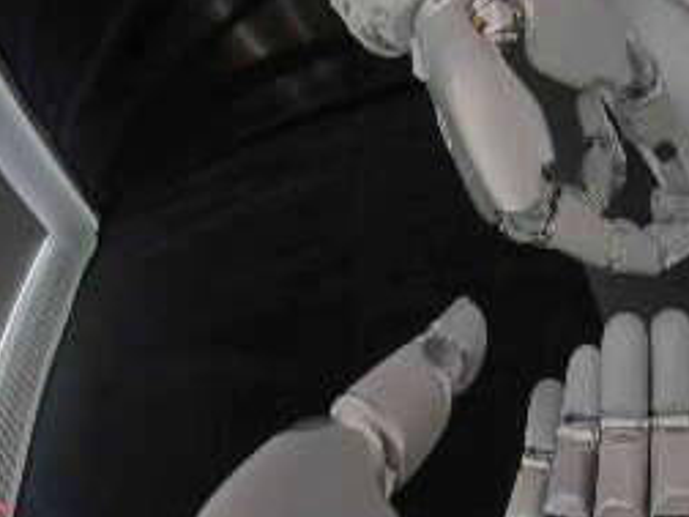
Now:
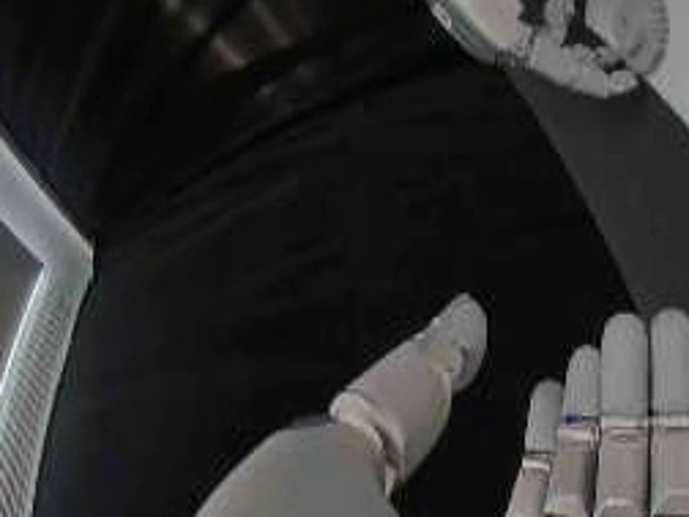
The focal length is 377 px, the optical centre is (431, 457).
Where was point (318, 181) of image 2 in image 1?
[326, 182]
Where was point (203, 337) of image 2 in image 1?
[204, 325]
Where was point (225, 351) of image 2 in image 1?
[224, 341]
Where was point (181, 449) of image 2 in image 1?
[176, 433]
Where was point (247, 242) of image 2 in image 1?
[252, 234]
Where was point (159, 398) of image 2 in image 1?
[157, 379]
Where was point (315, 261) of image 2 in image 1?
[318, 262]
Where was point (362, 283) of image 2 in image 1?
[361, 289]
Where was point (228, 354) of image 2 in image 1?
[227, 344]
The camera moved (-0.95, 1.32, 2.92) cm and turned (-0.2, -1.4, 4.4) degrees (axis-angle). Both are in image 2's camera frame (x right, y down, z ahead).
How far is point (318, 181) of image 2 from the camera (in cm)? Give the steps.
Match in image 1: (326, 182)
Lens distortion: too large to triangulate
Estimated depth ≈ 105.4 cm
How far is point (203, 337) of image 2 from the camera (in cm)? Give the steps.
Match in image 1: (204, 325)
Lens distortion: too large to triangulate
Estimated depth ≈ 96.0 cm
